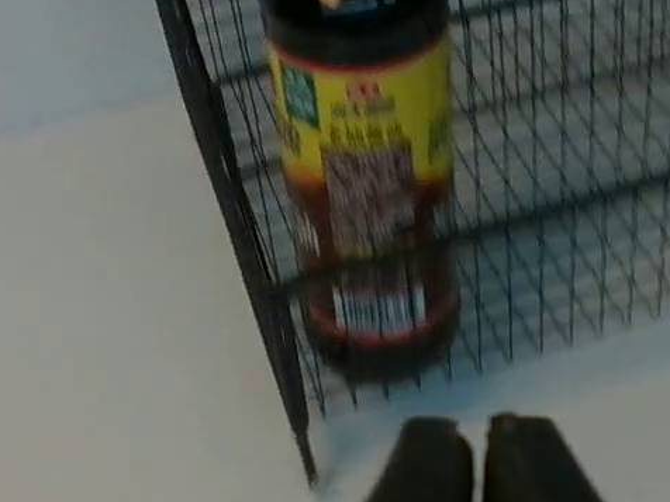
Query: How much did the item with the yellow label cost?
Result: I can't tell its price from the photo.
Query: Depth order question: does the spot at column 175, row 357 come after the tall bottle at column 362, row 80 going away from the camera? Write 1 for yes and 0 for no.
Result: 1
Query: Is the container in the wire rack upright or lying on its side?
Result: It is standing upright.
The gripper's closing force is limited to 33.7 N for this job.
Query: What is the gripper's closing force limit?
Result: 33.7 N
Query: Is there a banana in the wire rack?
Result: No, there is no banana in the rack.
